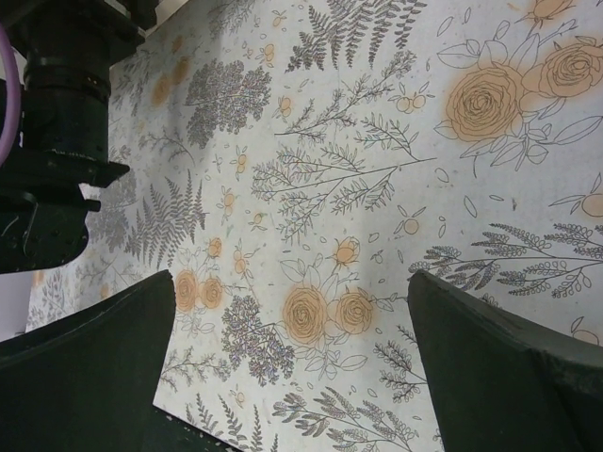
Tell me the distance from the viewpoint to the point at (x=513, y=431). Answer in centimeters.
Depth: 7.9 centimeters.

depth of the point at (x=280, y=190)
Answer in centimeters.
The point at (x=280, y=190) sits about 31.3 centimeters away.

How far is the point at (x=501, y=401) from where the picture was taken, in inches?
3.3 inches, roughly.

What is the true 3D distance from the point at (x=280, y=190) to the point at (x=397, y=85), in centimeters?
I'd say 11.3 centimeters.

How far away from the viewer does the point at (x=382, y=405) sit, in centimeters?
I'd estimate 23.5 centimeters.

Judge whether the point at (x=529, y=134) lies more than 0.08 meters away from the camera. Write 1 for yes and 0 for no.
1

